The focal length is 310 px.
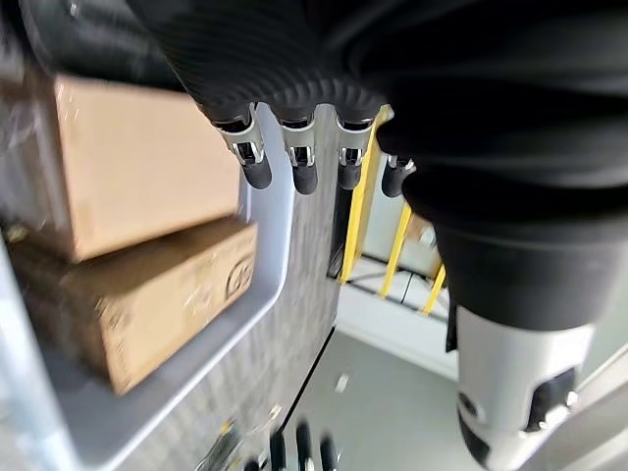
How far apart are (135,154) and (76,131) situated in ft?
0.176

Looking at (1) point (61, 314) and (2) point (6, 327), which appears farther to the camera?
(1) point (61, 314)

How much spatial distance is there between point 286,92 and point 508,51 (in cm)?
5.4

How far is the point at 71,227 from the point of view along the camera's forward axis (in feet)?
0.905

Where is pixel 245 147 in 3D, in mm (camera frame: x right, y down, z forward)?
(-34, -48, 141)

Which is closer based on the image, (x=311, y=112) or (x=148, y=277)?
(x=311, y=112)

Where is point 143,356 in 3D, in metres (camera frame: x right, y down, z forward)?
(-0.214, 0.125, 0.372)

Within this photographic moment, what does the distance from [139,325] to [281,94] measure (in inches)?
14.07

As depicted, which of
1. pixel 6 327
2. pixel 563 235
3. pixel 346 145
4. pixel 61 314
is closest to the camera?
pixel 563 235

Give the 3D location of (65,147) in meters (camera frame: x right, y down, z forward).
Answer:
(-0.203, -0.084, 0.244)

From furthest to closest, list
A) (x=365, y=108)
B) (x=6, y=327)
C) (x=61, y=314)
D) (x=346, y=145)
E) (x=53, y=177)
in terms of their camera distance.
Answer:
(x=61, y=314) > (x=53, y=177) > (x=6, y=327) > (x=346, y=145) > (x=365, y=108)

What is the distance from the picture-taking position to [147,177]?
1.036 feet

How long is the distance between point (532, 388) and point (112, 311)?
358mm

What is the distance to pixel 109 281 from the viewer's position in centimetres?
31.8

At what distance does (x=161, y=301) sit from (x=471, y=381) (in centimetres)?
37.5

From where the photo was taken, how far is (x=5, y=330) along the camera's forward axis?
0.212m

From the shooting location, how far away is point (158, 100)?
298 millimetres

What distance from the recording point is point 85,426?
1.046 ft

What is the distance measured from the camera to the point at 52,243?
0.953ft

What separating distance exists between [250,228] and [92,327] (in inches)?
9.64

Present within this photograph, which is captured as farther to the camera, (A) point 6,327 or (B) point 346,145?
(A) point 6,327

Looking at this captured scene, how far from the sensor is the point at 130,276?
0.334 meters

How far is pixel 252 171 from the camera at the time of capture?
0.161m
